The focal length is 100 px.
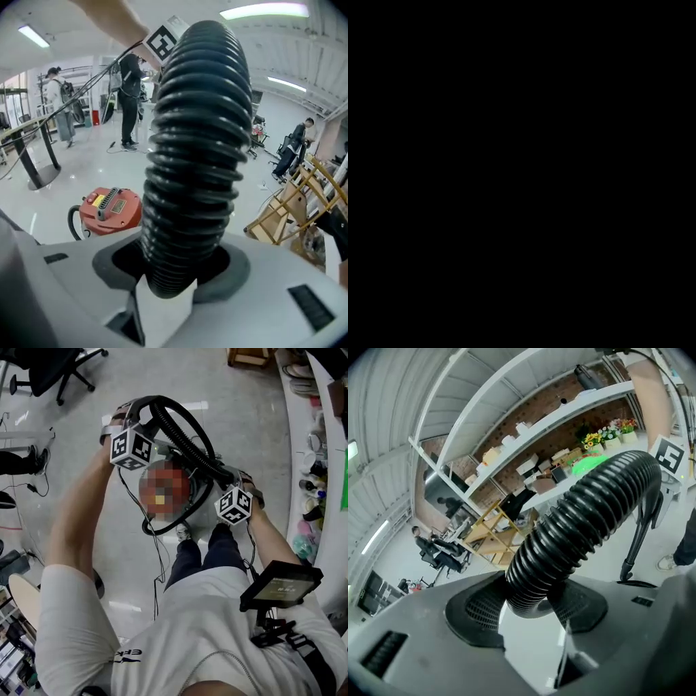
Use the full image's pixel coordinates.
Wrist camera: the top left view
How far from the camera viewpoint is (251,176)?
1.624m

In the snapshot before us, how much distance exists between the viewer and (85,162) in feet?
3.905

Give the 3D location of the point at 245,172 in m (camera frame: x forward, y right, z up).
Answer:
(1.710, 1.319, 0.037)

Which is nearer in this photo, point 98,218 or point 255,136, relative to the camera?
point 98,218

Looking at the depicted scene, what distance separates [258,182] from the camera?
4.962 ft

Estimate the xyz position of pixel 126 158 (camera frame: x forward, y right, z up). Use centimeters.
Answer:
(141.1, -69.5, 22.5)

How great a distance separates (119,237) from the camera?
0.227ft

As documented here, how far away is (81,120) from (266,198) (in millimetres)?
5167

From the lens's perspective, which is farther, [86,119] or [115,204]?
[86,119]

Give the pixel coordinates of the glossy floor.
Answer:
(59, 178)

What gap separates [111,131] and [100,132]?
31.1cm

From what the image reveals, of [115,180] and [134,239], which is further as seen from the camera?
[115,180]

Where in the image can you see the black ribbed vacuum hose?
(196,156)

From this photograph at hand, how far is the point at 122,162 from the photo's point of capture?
1330mm

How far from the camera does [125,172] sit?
3.849 ft

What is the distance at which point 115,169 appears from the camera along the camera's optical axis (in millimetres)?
1189

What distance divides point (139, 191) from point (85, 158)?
111.1 centimetres

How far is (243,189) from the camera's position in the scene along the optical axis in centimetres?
127.5

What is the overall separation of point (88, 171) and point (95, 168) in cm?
9.4
